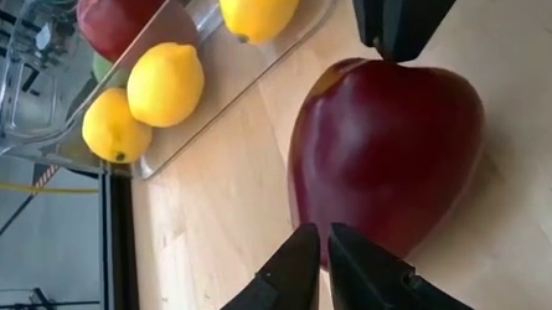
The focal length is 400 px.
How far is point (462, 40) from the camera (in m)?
0.186
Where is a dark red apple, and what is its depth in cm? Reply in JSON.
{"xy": [387, 130], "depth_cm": 13.0}
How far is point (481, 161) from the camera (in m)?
0.165
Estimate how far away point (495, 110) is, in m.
0.167
